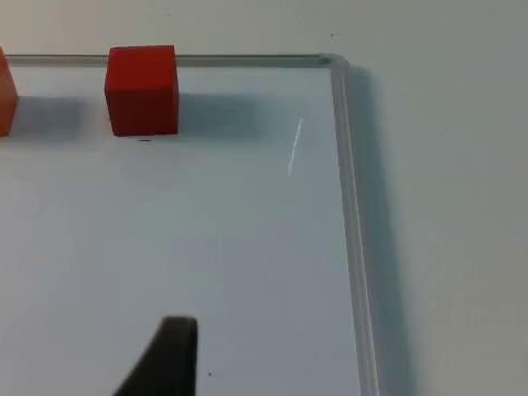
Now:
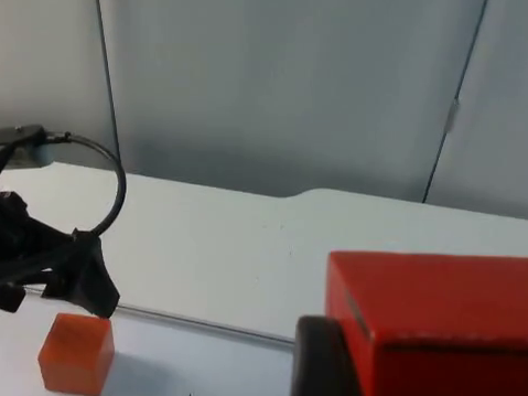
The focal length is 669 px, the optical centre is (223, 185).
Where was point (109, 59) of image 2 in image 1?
out of view
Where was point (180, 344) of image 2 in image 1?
[90, 79]
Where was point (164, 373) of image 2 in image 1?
[77, 105]
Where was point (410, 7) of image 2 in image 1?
out of view
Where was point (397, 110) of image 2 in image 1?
out of view
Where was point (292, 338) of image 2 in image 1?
[214, 57]
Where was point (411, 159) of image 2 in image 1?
out of view
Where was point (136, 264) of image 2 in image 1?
[29, 22]
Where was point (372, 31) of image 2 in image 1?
out of view
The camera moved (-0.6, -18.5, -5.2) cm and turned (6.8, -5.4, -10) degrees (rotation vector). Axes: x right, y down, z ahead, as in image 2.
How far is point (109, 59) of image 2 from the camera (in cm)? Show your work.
Match in image 1: out of view, so can't triangulate
Depth ≈ 80.4 cm
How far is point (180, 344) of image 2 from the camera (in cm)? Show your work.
Match in image 1: (90, 79)
Lens distortion: small
Without the rotation = (90, 79) rotated by (-6.8, 5.4, 10) degrees = (169, 144)
Disparity in y = 144 - 344 = -200 px
Pixels from centre = 144 - 185 = -41 px
Depth = (focal length * move down - pixels from centre * move ahead) / disparity = (669 * (-18.5) - (-41) * (-5.2)) / (-200) = (-12376.5 - 213.2) / (-200) = -12589.7 / (-200) = 62.9 cm
